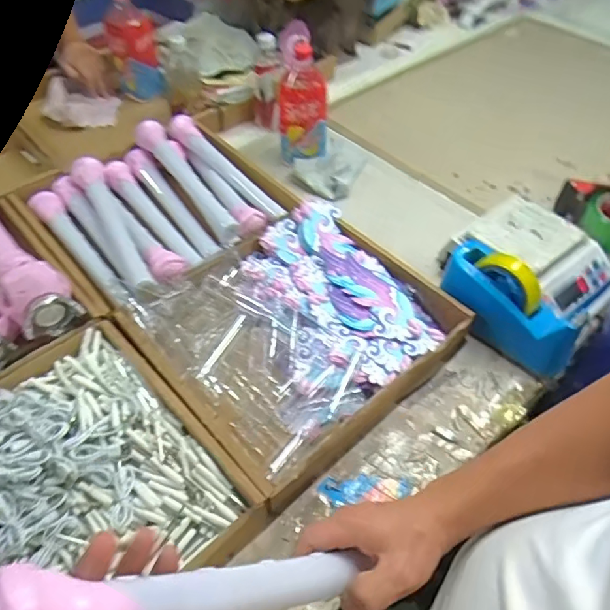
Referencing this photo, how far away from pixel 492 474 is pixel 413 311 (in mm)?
357

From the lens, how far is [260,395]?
63.9 cm

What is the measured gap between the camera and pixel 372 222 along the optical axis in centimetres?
91.3

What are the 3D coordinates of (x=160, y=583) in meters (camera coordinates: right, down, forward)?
(-0.076, 0.147, 0.256)

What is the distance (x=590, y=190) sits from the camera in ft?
2.819

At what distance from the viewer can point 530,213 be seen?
776 millimetres

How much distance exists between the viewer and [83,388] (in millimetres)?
618

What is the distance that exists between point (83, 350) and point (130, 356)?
8.5 cm

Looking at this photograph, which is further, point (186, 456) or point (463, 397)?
point (463, 397)

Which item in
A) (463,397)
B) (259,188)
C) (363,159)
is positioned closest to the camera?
(463,397)

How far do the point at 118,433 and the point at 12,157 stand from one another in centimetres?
65.6

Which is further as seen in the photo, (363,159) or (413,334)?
(363,159)

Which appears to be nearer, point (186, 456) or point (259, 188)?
point (186, 456)

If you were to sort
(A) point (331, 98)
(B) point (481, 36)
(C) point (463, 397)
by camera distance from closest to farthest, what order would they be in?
1. (C) point (463, 397)
2. (A) point (331, 98)
3. (B) point (481, 36)

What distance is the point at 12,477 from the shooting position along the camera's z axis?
1.738 ft

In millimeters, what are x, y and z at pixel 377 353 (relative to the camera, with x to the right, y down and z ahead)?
(100, 66, 666)

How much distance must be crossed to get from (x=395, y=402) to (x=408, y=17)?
43.84 inches

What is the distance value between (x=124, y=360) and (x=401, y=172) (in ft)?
2.096

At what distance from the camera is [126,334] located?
664 millimetres

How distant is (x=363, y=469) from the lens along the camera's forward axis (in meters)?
0.602

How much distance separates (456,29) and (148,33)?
0.901 meters

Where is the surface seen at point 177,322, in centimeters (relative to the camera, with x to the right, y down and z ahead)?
(-17.6, 2.4, 67.3)

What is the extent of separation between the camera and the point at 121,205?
833 millimetres
